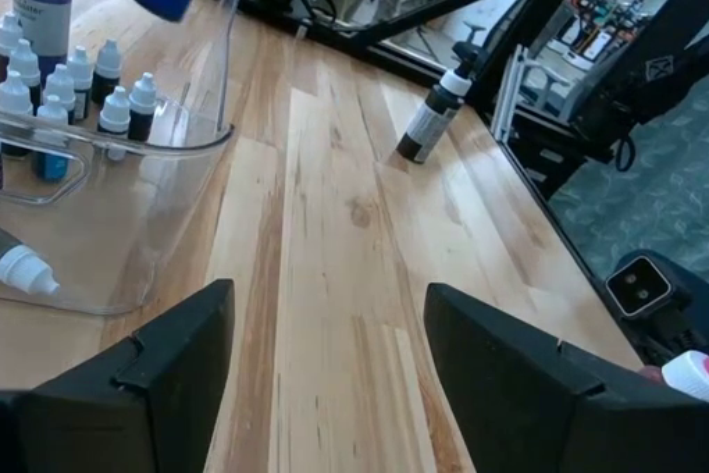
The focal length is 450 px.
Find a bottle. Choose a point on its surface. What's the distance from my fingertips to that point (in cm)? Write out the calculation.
Where the fingertips would meet: pixel (340, 305), depth ≈ 11.0 cm
Bottle: pixel (438, 110), depth ≈ 44.5 cm
Forward = object depth - fingertip depth = 44.5 - 11.0 = 33.5 cm
Right of the fingertips ≈ 12.9 cm
Down from the fingertips ≈ -13.4 cm
Distance = sqrt(forward^2 + right^2 + down^2) = sqrt(33.5^2 + 12.9^2 + (-13.4)^2) = 38.3 cm
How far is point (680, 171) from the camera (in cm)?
253.4
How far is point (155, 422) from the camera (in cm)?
6.2
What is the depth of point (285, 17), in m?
0.66
